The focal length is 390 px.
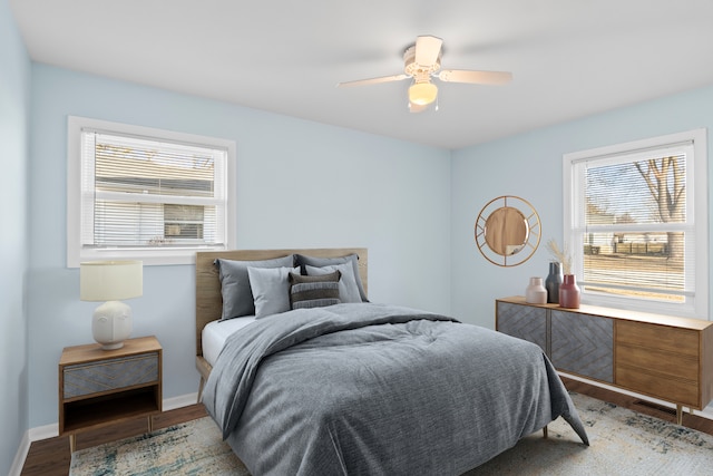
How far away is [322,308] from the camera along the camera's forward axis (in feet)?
8.78

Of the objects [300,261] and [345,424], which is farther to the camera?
[300,261]

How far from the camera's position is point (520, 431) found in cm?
212

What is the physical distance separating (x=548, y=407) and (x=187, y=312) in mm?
2672

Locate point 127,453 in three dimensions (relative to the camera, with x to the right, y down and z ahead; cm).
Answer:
(-140, 131, 240)

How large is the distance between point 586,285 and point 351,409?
3.16 meters

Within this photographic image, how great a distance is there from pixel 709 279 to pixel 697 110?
130 cm

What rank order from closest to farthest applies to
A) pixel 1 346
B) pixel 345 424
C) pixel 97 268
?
1. pixel 345 424
2. pixel 1 346
3. pixel 97 268

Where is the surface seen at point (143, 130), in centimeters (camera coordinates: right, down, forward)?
(-163, -82, 301)

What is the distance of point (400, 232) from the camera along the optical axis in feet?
15.2

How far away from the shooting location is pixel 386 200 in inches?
177

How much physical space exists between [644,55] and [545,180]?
1701 millimetres

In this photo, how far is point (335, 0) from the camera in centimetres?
195

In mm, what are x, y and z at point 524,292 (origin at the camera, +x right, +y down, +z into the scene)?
(1821, 593, 4277)

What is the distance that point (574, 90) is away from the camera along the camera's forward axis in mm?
3086

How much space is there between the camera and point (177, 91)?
3150 millimetres

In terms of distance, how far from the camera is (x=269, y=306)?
2955 mm

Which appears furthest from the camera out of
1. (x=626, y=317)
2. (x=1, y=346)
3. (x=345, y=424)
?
(x=626, y=317)

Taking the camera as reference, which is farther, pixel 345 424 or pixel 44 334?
pixel 44 334

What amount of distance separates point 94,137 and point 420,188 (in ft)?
10.9

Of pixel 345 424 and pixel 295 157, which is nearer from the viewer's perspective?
pixel 345 424

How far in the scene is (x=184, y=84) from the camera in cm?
300

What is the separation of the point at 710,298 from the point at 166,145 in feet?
14.4
